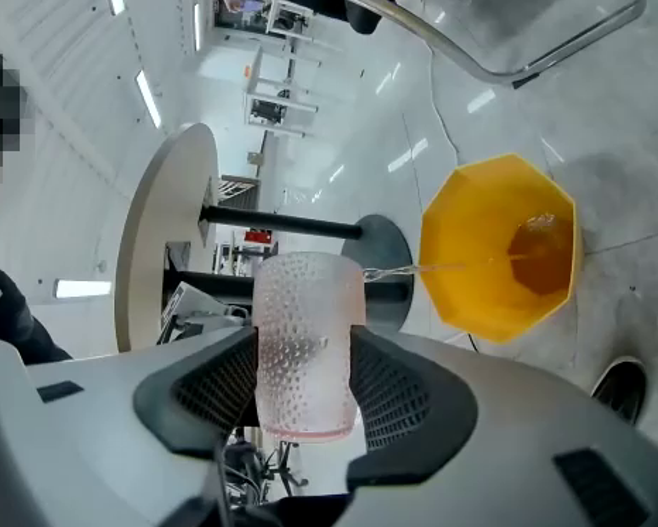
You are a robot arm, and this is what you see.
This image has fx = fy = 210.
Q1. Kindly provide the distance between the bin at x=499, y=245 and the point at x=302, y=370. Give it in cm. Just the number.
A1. 45.3

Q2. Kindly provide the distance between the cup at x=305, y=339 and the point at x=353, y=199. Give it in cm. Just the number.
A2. 111.4

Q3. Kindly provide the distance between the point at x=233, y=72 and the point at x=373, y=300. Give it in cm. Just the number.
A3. 594.9

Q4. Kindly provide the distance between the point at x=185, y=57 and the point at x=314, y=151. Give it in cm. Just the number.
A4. 521.5

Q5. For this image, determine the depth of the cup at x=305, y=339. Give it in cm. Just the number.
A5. 11.9

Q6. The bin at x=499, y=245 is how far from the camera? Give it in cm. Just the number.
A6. 38.2

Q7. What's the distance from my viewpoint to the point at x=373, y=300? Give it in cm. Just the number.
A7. 70.5

